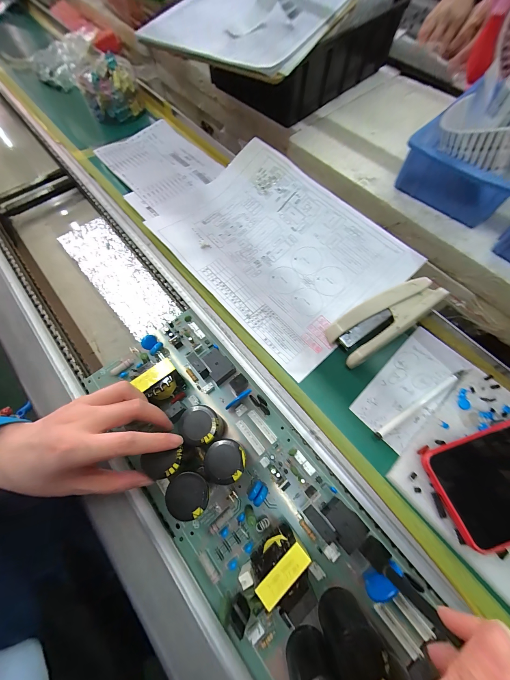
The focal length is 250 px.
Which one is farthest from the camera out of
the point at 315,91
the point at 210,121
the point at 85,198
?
the point at 210,121

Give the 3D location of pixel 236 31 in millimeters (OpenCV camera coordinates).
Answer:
(-23, -390, 318)

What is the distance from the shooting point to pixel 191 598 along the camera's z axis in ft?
0.68

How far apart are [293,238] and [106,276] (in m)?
0.35

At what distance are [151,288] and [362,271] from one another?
0.35 metres

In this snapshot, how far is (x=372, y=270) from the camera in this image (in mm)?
302

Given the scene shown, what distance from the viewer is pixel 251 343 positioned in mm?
286

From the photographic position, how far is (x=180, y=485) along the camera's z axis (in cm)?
20.0

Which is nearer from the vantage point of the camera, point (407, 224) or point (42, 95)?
point (407, 224)

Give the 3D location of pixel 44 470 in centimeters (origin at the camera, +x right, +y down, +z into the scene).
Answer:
(-15.1, 9.4, 18.0)

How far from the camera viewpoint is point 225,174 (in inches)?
14.97

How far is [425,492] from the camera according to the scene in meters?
0.22

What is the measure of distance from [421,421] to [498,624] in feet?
0.56

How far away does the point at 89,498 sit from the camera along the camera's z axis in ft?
0.73

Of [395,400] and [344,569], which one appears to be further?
[395,400]

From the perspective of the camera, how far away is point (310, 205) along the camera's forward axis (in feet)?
1.09

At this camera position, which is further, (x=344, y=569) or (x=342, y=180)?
(x=342, y=180)

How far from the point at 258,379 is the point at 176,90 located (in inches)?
34.74

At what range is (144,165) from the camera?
419 millimetres

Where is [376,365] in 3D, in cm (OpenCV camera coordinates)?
(13.8, 2.9, 28.6)

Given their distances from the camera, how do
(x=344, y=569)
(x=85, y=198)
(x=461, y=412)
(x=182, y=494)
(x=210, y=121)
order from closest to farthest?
(x=182, y=494) → (x=344, y=569) → (x=461, y=412) → (x=85, y=198) → (x=210, y=121)

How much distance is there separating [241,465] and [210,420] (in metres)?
0.04

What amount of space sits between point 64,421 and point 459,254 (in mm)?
442
